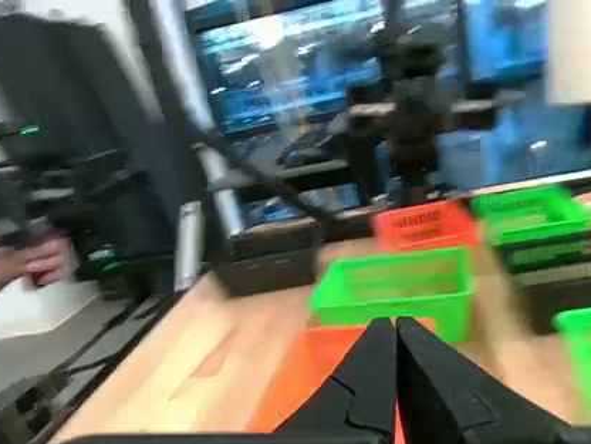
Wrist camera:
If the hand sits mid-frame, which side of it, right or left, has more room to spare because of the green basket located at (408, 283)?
Left.
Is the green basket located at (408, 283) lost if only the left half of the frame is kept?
Yes.
